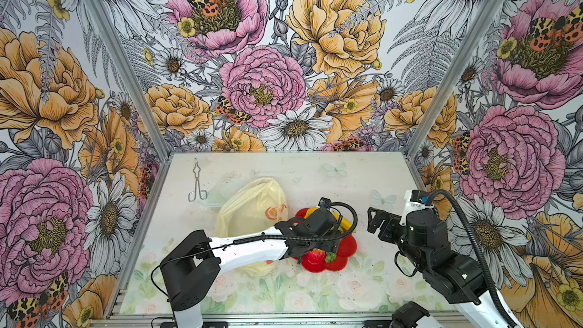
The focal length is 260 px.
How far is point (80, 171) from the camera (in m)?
0.744
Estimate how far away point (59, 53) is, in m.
0.666
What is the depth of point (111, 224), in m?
0.875
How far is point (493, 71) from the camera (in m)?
0.803
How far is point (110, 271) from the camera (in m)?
0.875
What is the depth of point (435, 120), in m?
1.093
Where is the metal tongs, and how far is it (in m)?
(196, 170), 1.180 m
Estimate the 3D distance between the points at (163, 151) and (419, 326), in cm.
118.7
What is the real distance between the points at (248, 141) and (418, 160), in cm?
81.6
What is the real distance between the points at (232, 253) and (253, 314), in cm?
42.9
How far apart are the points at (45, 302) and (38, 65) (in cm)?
57.1
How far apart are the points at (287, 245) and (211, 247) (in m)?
0.175
